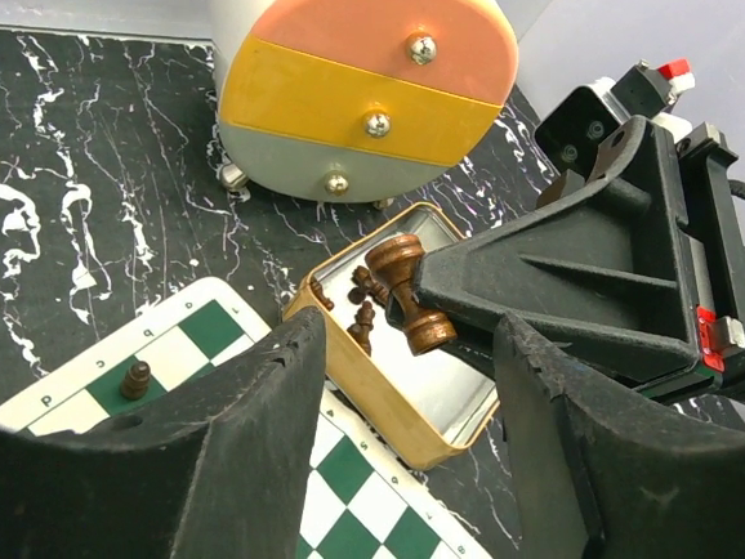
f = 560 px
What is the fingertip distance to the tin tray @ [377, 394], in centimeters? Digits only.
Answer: 29.4
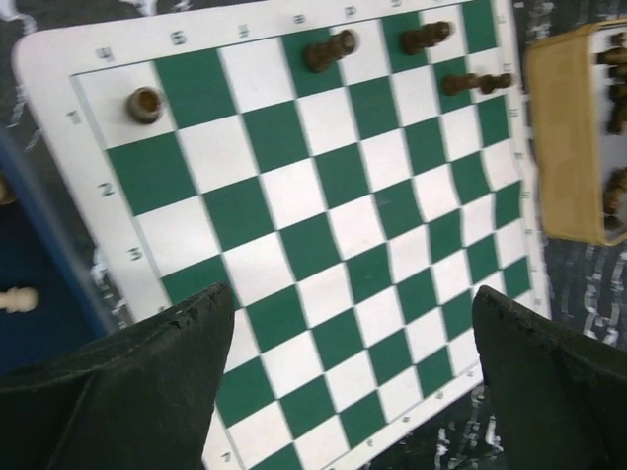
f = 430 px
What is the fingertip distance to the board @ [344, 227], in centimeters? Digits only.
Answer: 14.9
